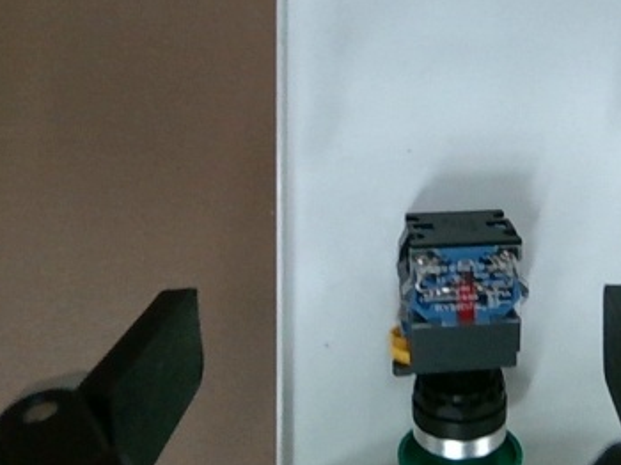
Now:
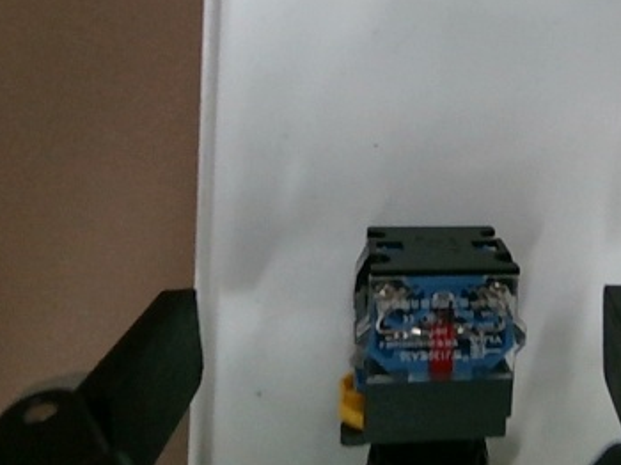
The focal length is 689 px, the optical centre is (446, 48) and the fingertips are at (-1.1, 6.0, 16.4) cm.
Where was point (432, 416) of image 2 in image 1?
[460, 352]
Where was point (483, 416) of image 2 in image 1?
[499, 351]
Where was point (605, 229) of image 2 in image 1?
[592, 205]
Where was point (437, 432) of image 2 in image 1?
[465, 364]
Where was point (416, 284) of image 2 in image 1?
[444, 254]
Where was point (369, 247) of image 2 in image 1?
[408, 228]
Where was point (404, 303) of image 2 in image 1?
[436, 268]
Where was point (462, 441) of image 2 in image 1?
[484, 370]
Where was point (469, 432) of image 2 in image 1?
[489, 363]
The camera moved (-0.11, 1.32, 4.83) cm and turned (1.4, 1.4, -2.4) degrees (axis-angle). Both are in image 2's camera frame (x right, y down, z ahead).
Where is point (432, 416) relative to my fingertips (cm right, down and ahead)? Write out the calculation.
Same point in image 1: (460, 352)
Lens distortion: small
Without the rotation = (460, 352) rotated by (-1.4, -1.4, 2.4) degrees = (430, 372)
Parallax in y = 372 - 416 = -44 px
Pixels from centre = 372 - 48 = 324 px
Depth = (focal length * move down - pixels from centre * move ahead) / parallax = (689 * 1.32 - 324 * 4.83) / (-44) = (909.48 - 1564.92) / (-44) = -655.44 / (-44) = 14.9 cm
Right of the camera = (x - centre x) * depth / focal length = (432 - 446) * 14.9 / 689 = -0.3 cm
Down from the camera = (y - centre y) * depth / focal length = (416 - 48) * 14.9 / 689 = 8.0 cm
From the fingertips = (right, down, depth) - fingertips = (-0.3, 8.0, 14.9) - (-1.1, 6.0, 16.4) = (0.8, 2.0, -1.5) cm
Would the fingertips close on that exact spot? no
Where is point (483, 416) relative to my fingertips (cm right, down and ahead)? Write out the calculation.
Same point in image 1: (499, 351)
Lens distortion: small
Without the rotation = (499, 351) rotated by (-1.4, -1.4, 2.4) degrees = (469, 373)
Parallax in y = 373 - 416 = -43 px
Pixels from centre = 373 - 48 = 325 px
Depth = (focal length * move down - pixels from centre * move ahead) / parallax = (689 * 1.32 - 325 * 4.83) / (-43) = (909.48 - 1569.75) / (-43) = -660.27 / (-43) = 15.4 cm
Right of the camera = (x - centre x) * depth / focal length = (483 - 446) * 15.4 / 689 = 0.8 cm
Down from the camera = (y - centre y) * depth / focal length = (416 - 48) * 15.4 / 689 = 8.2 cm
From the fingertips = (right, down, depth) - fingertips = (0.8, 8.2, 15.4) - (-1.1, 6.0, 16.4) = (1.9, 2.2, -1.0) cm
Would the fingertips close on that exact spot? no
